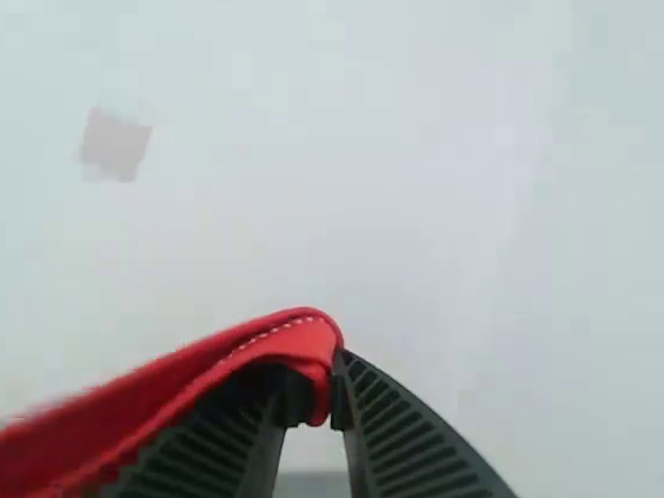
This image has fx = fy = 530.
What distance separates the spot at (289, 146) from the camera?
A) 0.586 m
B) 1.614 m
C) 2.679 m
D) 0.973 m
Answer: A
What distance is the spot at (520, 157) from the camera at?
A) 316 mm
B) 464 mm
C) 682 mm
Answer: C
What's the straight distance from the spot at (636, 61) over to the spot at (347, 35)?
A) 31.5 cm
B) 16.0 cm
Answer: A
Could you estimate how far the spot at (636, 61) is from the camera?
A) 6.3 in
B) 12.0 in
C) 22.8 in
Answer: C
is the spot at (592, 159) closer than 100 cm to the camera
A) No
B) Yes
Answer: B
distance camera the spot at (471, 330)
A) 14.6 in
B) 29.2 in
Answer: B
